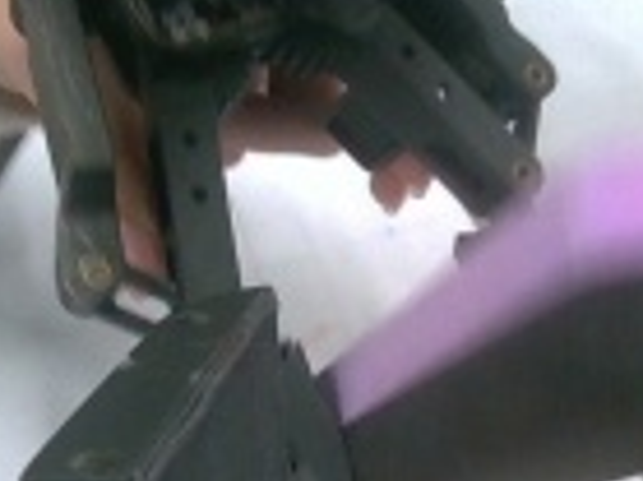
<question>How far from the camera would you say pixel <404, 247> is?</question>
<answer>roughly 36.2cm</answer>
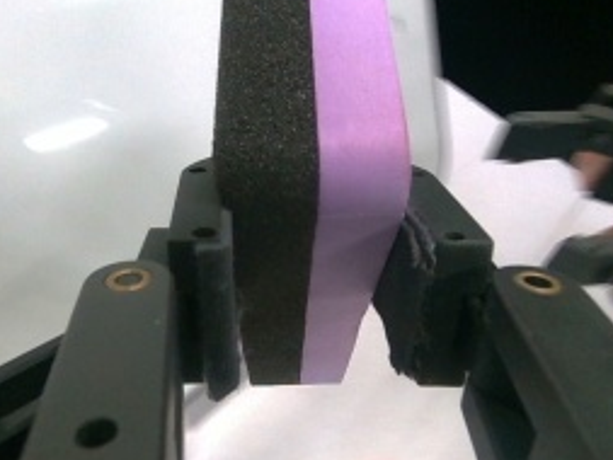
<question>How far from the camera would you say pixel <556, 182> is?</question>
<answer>roughly 51.6cm</answer>
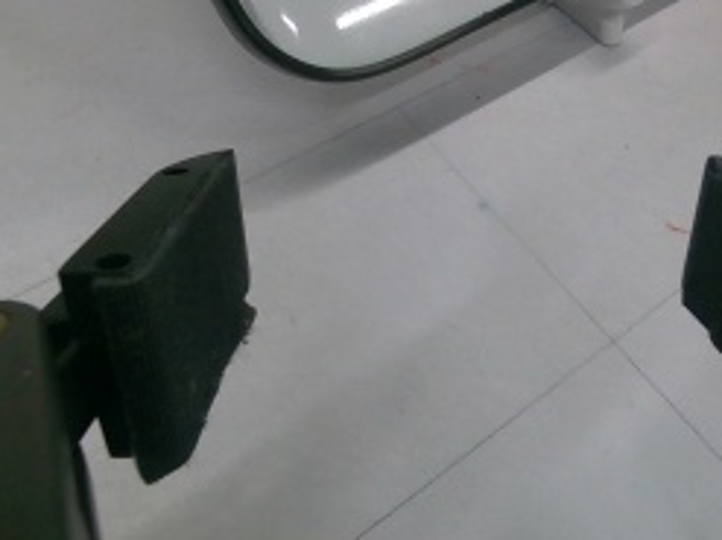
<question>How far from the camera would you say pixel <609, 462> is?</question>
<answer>roughly 13.8cm</answer>
